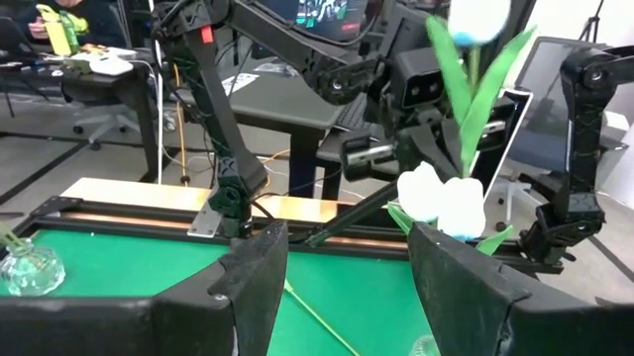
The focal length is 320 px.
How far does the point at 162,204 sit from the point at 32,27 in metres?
1.95

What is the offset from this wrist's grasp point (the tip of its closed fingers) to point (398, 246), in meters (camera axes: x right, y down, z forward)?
(0.145, 0.110, 0.523)

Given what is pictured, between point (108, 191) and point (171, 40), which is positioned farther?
point (108, 191)

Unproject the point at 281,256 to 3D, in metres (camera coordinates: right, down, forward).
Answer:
(-0.011, 0.022, 0.095)

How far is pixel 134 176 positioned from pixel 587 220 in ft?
7.82

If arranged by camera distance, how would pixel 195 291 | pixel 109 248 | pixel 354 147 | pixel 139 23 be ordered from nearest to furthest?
pixel 195 291 → pixel 354 147 → pixel 109 248 → pixel 139 23

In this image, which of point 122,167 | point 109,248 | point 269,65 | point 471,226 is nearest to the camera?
point 471,226

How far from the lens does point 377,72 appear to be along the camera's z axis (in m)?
0.38

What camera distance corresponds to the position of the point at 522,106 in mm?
1508

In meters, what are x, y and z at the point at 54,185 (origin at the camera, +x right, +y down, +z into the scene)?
(-1.684, 0.027, 2.015)

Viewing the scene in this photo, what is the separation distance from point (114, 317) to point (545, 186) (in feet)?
8.42

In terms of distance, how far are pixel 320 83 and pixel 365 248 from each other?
348 millimetres

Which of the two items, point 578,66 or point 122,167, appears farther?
point 122,167

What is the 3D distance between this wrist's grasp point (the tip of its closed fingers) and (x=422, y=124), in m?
0.23

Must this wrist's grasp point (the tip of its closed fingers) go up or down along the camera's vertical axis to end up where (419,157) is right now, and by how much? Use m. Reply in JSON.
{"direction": "up", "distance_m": 0.041}

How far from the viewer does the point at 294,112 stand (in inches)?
32.57

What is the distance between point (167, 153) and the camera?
7.820 feet

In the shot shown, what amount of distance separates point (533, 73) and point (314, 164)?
6.495 feet

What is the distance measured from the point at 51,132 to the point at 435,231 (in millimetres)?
3342

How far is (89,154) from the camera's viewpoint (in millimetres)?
2354

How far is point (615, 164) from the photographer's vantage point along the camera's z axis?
2517 millimetres

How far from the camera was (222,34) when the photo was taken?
1.504 feet

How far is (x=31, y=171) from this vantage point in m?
2.11

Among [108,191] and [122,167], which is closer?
[108,191]

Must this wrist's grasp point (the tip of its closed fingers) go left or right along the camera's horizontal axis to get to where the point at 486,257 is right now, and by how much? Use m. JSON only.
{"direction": "right", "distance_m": 0.031}

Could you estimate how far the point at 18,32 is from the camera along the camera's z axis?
1.70 m

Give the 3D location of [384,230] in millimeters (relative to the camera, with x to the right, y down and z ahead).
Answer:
(134, 103, 662)
